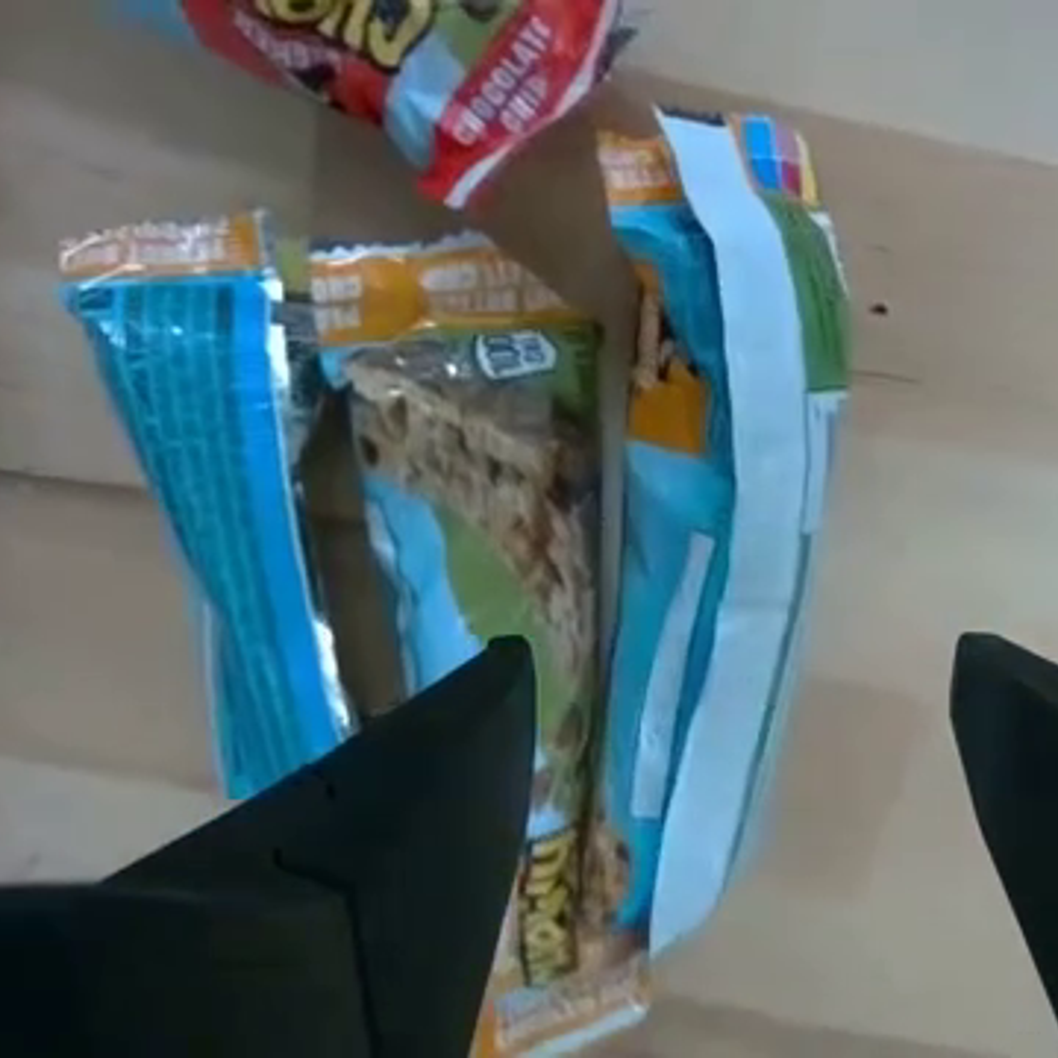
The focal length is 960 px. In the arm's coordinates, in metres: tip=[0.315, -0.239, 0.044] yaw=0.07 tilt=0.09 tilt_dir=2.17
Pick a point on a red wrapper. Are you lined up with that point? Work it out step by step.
Red wrapper: at (404, 60)
Spot straight below the gripper: (762, 622)
Gap right in the image ≈ -0.044 m
Gap up in the image ≈ 0.070 m
Image right, in the arm's axes = (cos(yaw), sin(yaw)) = (cos(0.07), sin(0.07)) = (0.998, 0.070)
Image up, in the arm's axes = (-sin(yaw), cos(yaw)) = (-0.070, 0.998)
Move = gap right · image right + gap up · image up = -0.044 · (0.998, 0.070) + 0.070 · (-0.070, 0.998) = (-0.049, 0.067) m
Goal = tip + move = (0.315, -0.239) + (-0.049, 0.067) = (0.266, -0.172) m
Distance to move = √((-0.049)² + 0.067²) = 0.083 m
Lined up (within 0.02 m)? 0.083 ≥ 0.02, so no
